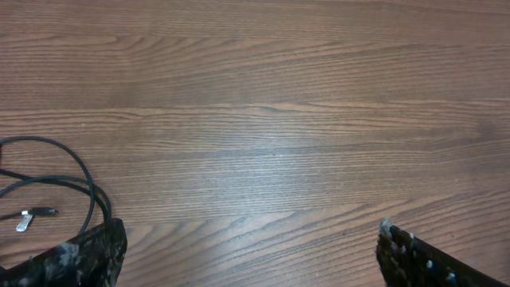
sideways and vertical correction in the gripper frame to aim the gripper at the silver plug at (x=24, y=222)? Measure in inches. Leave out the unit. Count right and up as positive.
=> -10.4, -5.4
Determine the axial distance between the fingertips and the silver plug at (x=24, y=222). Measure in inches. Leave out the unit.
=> 6.0
